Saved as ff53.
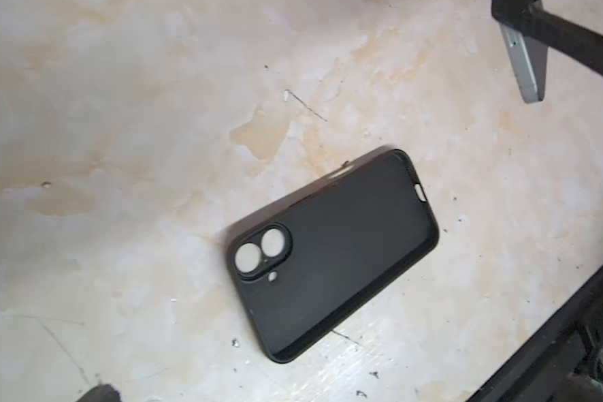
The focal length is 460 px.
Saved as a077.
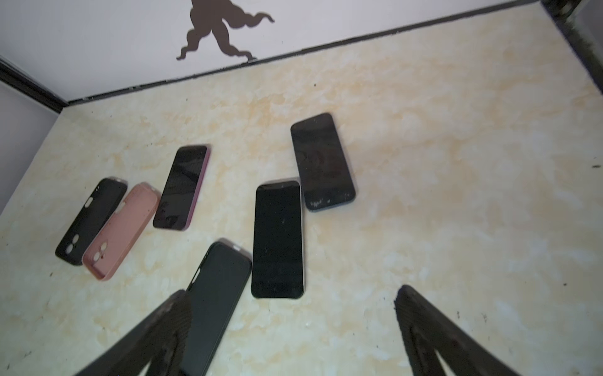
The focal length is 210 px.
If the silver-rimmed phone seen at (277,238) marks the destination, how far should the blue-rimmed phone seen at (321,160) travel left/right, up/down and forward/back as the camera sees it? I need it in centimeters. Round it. 6 cm to the left, 10 cm down, 3 cm back
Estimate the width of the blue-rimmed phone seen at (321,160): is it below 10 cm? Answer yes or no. Yes
